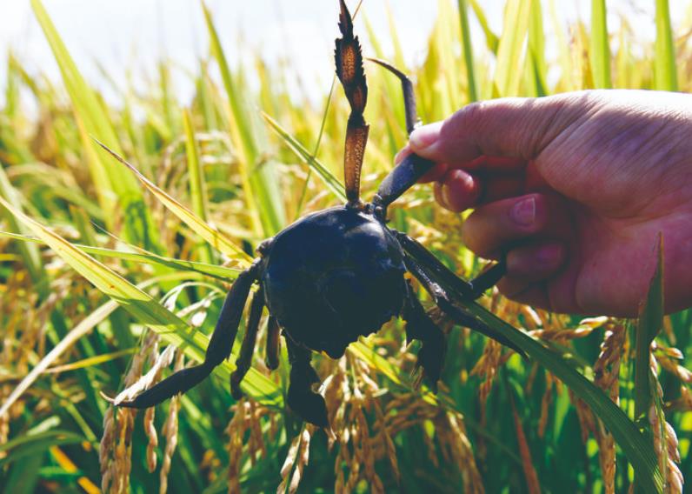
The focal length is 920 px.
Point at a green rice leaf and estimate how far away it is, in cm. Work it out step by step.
Location: (589, 397)
Endpoints: (473, 303), (662, 477)
Size in pixels = sqrt((662 - 473)^2 + (477 - 303)^2) = 257 px
Actual size ≈ 11.8 cm
Distance from the camera = focal length * actual size / size in pixels = 920 * 11.8 / 257 = 42.2 cm
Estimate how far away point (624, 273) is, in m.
0.519
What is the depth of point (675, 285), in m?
0.475
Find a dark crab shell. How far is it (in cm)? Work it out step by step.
Location: (333, 277)
Endpoints: (284, 328), (385, 227)
Size in pixels = sqrt((385 - 284)^2 + (328 - 227)^2) = 143 px
Actual size ≈ 6.1 cm
Distance from the camera = focal length * actual size / size in pixels = 920 * 6.1 / 143 = 39.2 cm
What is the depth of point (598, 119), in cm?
49.1
